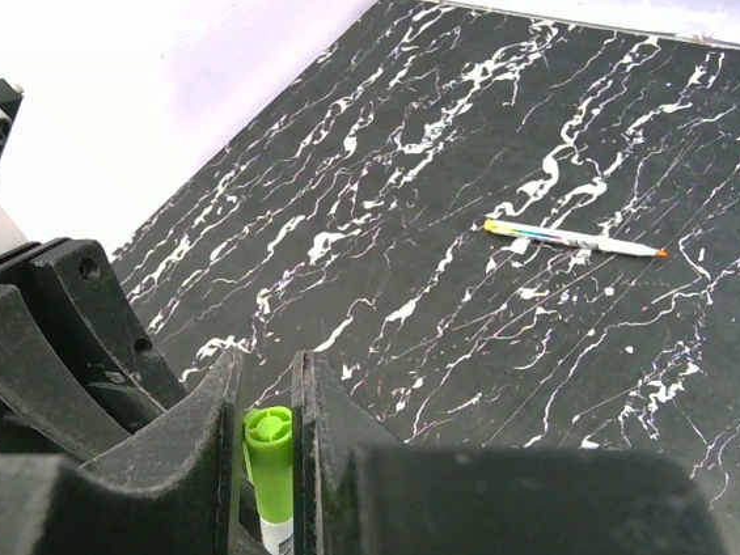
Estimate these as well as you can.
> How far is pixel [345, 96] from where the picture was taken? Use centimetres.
69.2
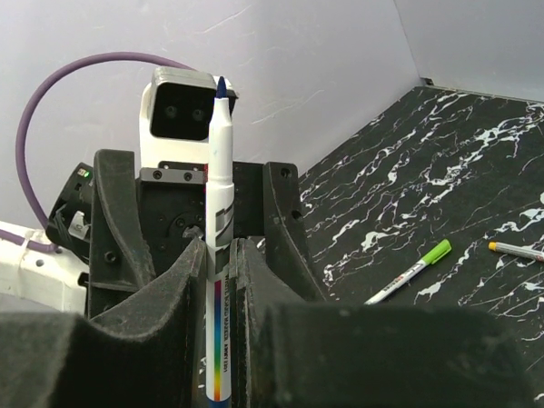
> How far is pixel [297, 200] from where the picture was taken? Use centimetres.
25.8
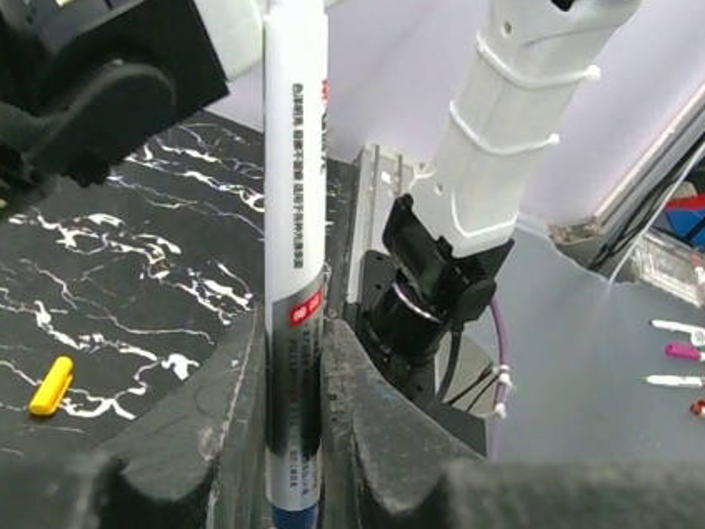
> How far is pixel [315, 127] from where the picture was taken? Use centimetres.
11.3
